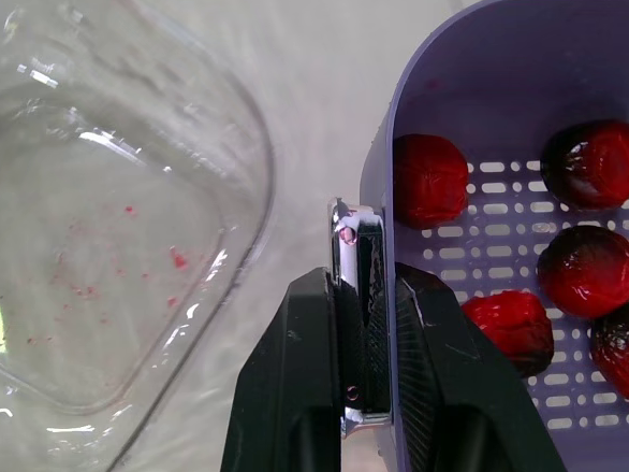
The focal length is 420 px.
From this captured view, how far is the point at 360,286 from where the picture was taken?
0.083 m

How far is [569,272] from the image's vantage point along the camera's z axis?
0.431 ft

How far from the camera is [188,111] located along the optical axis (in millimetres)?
185

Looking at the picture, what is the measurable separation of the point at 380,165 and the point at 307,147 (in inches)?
4.37

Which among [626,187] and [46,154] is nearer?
[626,187]

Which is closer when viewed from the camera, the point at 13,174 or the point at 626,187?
the point at 626,187

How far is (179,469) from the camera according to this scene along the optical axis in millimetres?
169

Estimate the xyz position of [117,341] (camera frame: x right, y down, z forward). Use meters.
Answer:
(-0.081, 0.043, 0.171)

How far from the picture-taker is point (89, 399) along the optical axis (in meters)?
0.168

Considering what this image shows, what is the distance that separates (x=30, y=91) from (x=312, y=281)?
171 millimetres

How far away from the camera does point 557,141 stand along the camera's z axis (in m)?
0.142

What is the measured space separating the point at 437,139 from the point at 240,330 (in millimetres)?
110

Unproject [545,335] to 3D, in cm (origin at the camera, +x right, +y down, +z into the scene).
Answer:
(7.2, 3.1, 12.7)

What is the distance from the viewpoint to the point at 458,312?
0.230ft

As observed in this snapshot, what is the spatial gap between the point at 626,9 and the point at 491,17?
32 millimetres

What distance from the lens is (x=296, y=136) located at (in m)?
0.196

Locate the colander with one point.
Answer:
(536,51)

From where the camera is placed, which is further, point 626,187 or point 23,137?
point 23,137
